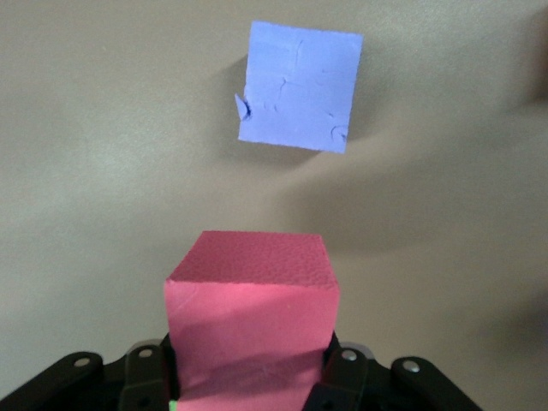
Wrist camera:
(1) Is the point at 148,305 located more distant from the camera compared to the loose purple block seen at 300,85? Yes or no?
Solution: yes
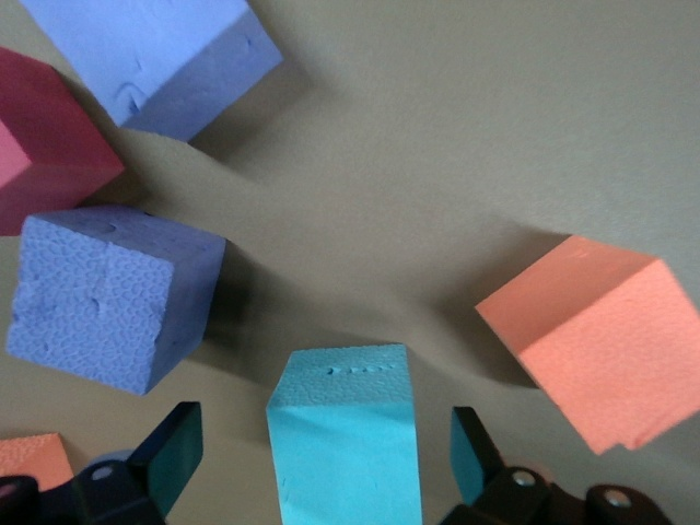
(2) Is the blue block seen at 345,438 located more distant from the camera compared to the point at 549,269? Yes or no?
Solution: no
